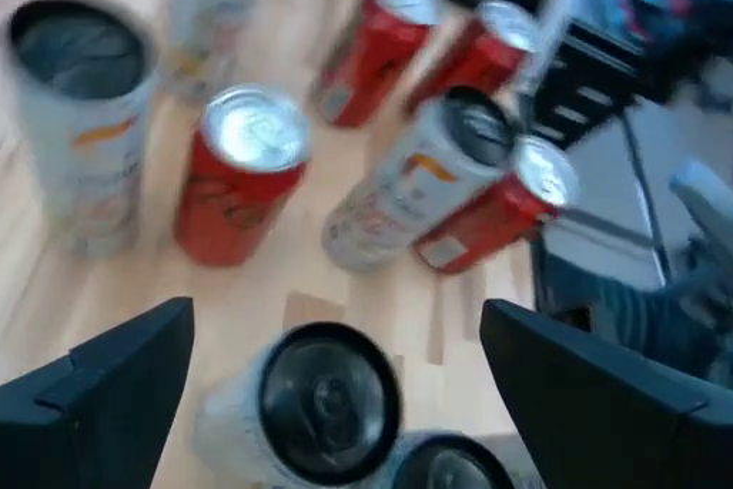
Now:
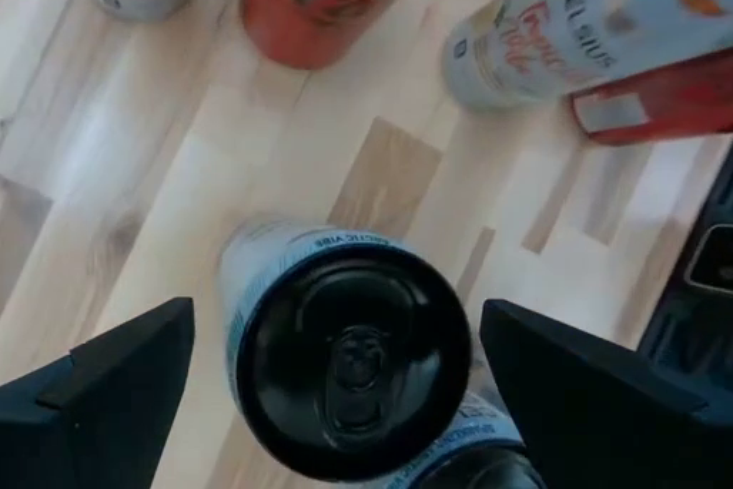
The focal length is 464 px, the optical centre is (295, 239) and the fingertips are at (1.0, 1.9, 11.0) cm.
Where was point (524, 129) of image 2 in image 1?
[395, 276]
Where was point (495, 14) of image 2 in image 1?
[347, 207]
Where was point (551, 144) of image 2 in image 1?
[417, 283]
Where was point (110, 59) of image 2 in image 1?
[77, 289]
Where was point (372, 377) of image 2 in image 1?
[344, 405]
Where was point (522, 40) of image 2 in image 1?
[369, 215]
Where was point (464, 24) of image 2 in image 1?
[330, 217]
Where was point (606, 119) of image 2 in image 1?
[443, 256]
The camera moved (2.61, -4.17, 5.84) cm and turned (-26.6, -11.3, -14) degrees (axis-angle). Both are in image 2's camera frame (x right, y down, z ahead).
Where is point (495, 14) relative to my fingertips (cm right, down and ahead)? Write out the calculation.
In image 1: (347, 207)
Lens distortion: small, but the point shifts too little to triangulate reliably
Estimated depth ≈ 21.8 cm
Right of the camera ≈ 9.5 cm
Down from the camera ≈ -10.7 cm
Offset = (right, down, depth) − fingertips = (9.5, -10.7, 21.8) − (1.0, 1.9, 11.0) = (8.5, -12.6, 10.8) cm
Between the fingers? no
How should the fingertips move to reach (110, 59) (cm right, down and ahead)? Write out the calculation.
In image 1: (77, 289)
Lens distortion: small
Without the rotation = (77, 289) rotated by (26.6, 11.3, 14) degrees = (189, 26)
Shift in x = 189 − 110 = 79 px
Pixels from centre = 189 − 295 = -106 px
Depth = (focal length × move right − pixels from centre × move ahead) ÷ shift = (464 × 2.61 − (-106) × 5.84) ÷ 79 = (1211.04 − (-619.04)) ÷ 79 = 1830.08 ÷ 79 = 23.2 cm
Right of the camera ≈ -9.4 cm
Down from the camera ≈ -9.1 cm
Offset = (right, down, depth) − fingertips = (-9.4, -9.1, 23.2) − (1.0, 1.9, 11.0) = (-10.4, -11.0, 12.2) cm
Between the fingers? no
